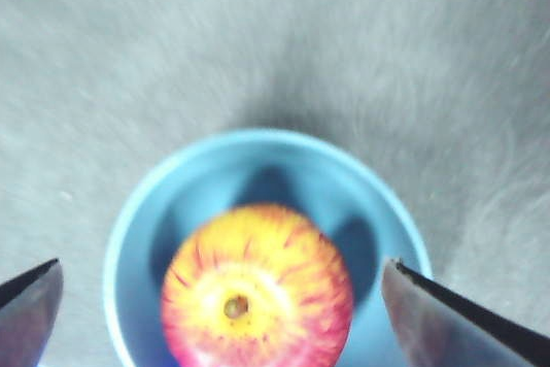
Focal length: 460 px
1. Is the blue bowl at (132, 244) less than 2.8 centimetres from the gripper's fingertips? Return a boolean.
False
